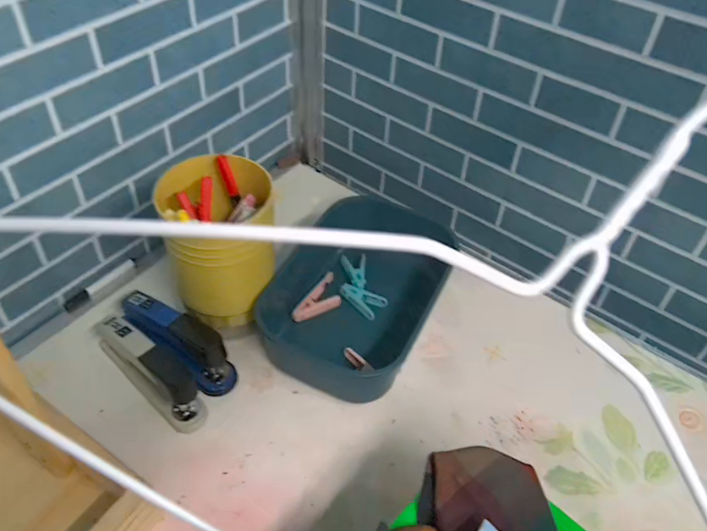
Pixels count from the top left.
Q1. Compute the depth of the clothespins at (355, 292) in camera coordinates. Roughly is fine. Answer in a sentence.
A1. Along the camera's viewing axis, the clothespins at (355, 292) is 67 cm out.

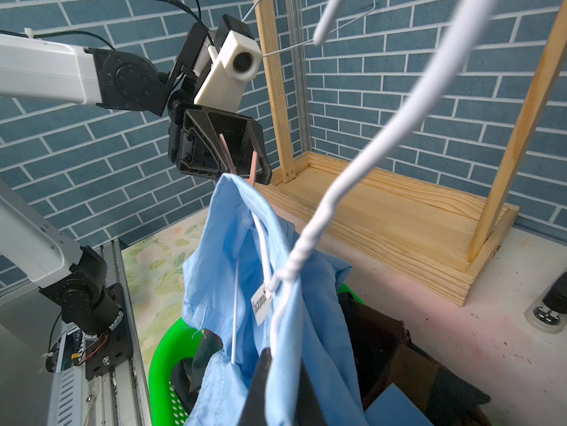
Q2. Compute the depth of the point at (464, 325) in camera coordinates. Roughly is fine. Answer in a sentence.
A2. Along the camera's viewing axis, the point at (464, 325) is 37 cm out.

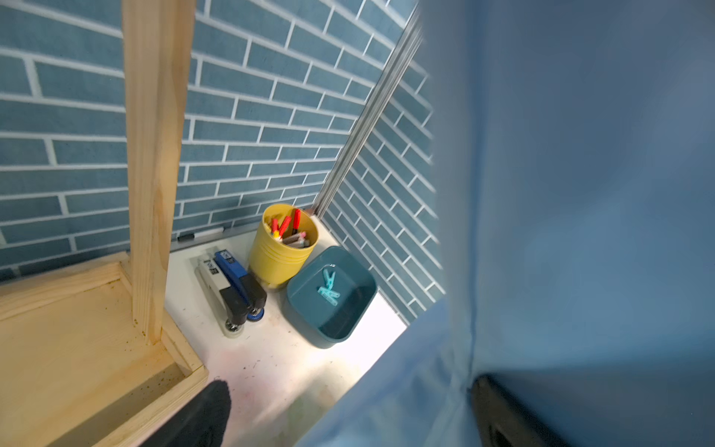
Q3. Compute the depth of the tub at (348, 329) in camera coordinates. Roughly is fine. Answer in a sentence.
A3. Along the camera's viewing axis, the tub at (348, 329) is 54 cm out.

